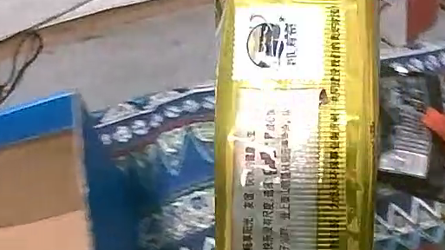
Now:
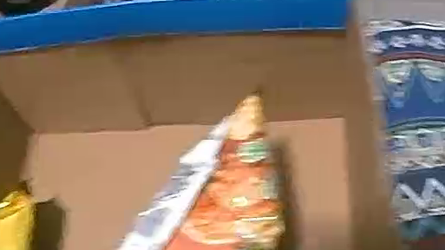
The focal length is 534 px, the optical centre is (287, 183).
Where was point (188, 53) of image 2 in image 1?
out of view
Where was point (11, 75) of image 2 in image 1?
out of view
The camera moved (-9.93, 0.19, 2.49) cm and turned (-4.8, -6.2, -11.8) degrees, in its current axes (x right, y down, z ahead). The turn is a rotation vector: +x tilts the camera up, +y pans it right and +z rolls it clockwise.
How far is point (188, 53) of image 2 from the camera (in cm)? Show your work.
In image 1: out of view, so can't triangulate
Depth by eye ≈ 27.2 cm
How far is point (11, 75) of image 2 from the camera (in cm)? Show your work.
In image 1: out of view, so can't triangulate
Depth by eye ≈ 28.3 cm
